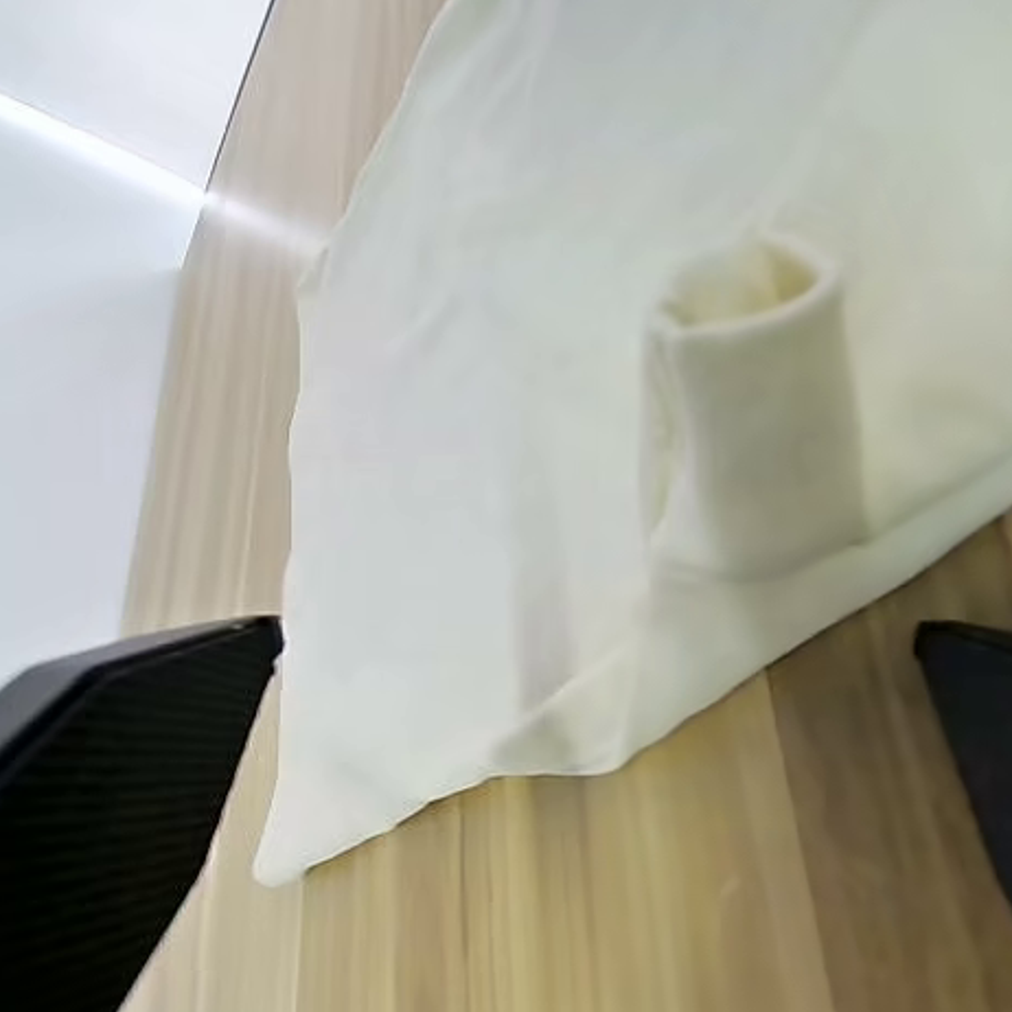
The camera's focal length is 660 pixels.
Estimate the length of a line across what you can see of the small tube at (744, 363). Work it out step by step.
Real size ≈ 5.1 cm
Edge pixels: (736, 243), (761, 578)
Apparent size = √((761 - 736)² + (578 - 243)²) = 336 px
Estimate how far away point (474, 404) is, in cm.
19.7
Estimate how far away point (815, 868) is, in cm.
9.9
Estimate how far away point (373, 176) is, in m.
0.299
